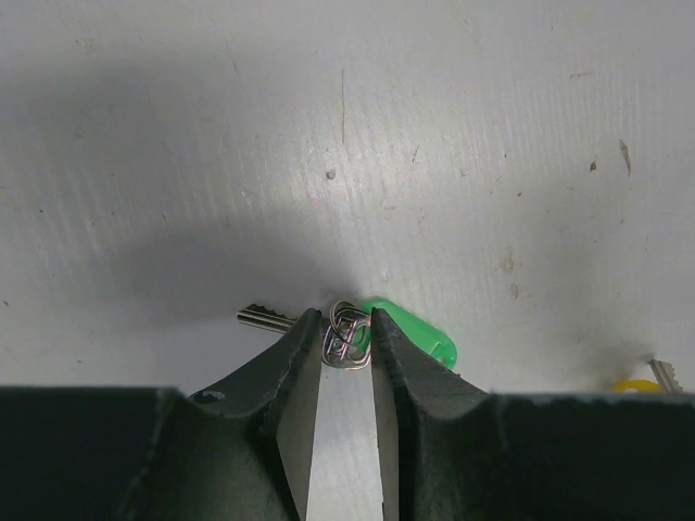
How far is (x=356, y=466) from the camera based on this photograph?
0.176 meters

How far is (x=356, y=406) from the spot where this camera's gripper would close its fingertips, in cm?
4.4

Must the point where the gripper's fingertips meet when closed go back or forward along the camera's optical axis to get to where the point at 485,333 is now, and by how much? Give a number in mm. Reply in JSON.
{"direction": "forward", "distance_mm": 28}

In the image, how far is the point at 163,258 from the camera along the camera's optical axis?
0.140 m

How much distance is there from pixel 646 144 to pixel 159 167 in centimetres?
19.1

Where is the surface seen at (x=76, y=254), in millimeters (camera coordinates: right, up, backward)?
(-86, 3, -133)

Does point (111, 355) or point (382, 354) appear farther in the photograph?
point (111, 355)

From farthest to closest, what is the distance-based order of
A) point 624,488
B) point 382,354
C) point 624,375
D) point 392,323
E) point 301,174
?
point 624,375 > point 301,174 > point 392,323 > point 382,354 > point 624,488

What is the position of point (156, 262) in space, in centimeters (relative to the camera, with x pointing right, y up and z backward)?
(-6.3, 0.1, -14.0)

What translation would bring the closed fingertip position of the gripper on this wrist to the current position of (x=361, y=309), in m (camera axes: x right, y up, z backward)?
(0.005, 0.001, -0.012)

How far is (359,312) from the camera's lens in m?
0.159

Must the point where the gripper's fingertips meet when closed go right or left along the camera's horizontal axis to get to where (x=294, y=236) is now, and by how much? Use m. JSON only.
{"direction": "left", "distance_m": 0.019}

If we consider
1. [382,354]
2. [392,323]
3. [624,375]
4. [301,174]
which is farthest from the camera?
[624,375]

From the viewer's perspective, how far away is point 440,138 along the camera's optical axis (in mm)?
154

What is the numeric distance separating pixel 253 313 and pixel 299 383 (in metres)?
0.069

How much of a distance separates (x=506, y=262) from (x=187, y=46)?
13.8cm

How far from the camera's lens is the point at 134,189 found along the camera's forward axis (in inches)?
5.25

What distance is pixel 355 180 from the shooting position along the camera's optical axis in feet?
0.493

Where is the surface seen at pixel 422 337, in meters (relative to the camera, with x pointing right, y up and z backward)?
(0.030, -0.029, -0.168)

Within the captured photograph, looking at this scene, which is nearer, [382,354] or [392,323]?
[382,354]

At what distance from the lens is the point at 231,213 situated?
0.142 meters

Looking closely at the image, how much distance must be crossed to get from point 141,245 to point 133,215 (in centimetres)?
1.0

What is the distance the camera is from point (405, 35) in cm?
14.4

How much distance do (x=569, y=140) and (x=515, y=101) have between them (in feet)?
0.097

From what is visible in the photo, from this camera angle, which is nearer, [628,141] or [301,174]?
[301,174]

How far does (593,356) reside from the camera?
0.195 metres

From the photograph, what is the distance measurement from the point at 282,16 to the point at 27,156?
0.088m
